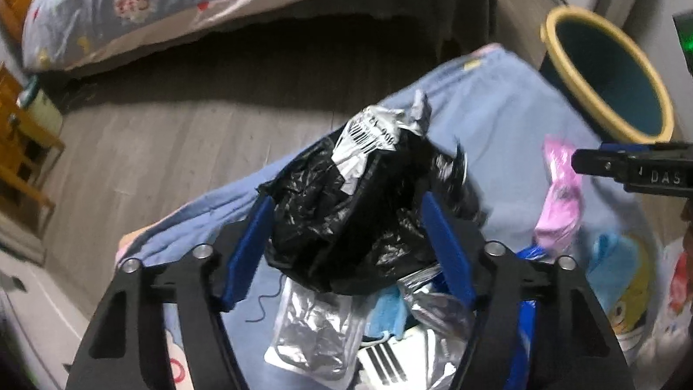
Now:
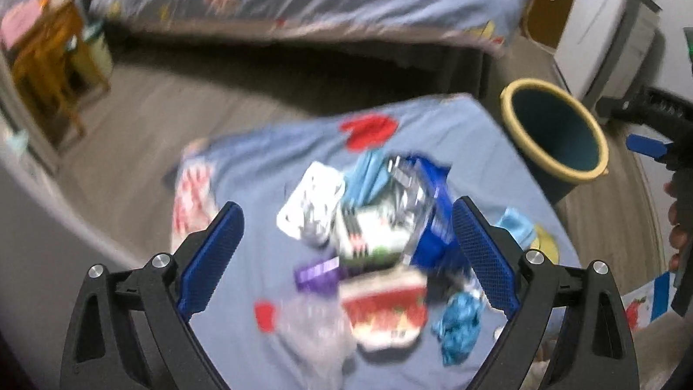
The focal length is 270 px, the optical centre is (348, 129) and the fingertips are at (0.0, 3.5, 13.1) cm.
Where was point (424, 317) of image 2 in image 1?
out of view
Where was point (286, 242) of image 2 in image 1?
[292, 386]
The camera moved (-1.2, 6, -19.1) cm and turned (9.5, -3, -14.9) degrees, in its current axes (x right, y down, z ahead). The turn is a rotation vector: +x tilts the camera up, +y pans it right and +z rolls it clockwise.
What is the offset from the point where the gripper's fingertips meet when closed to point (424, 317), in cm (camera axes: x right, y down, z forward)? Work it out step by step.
Match in image 1: out of view, so can't triangulate
Depth ≈ 19.6 cm
Right of the camera ≈ 6.9 cm
Down from the camera ≈ 17.3 cm
Offset = (right, down, depth) - fingertips = (6.9, 17.3, 19.6) - (0.0, 3.5, 13.1) = (6.9, 13.8, 6.5) cm
Would the fingertips close on that exact spot? no
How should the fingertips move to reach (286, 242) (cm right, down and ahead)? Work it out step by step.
Match in image 1: (292, 386)
Lens distortion: too large to triangulate
Depth ≈ 29.0 cm
Right of the camera ≈ -7.3 cm
Down from the camera ≈ 13.3 cm
Offset = (right, down, depth) - fingertips = (-7.3, 13.3, 29.0) - (0.0, 3.5, 13.1) = (-7.3, 9.8, 15.9) cm
Would the fingertips close on that exact spot? no
